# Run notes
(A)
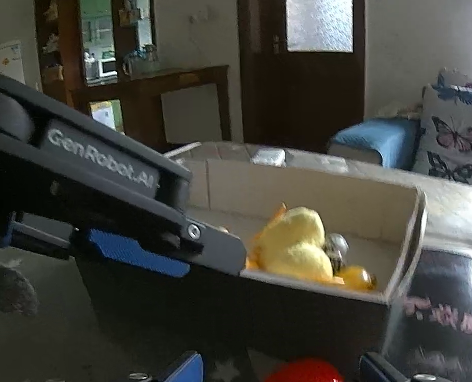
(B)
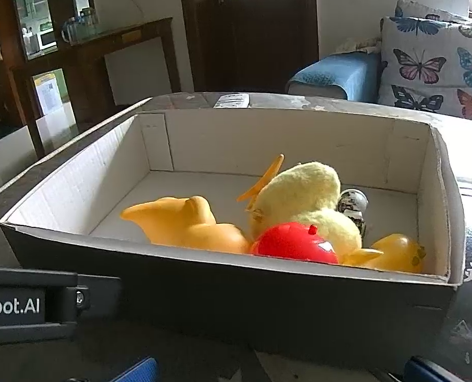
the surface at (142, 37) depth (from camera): 2182 mm
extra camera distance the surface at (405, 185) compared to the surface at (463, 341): 123 mm
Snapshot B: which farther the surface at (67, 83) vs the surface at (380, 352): The surface at (67, 83)
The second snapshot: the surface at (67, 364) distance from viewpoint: 205 mm
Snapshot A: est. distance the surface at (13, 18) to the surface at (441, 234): 4930 mm
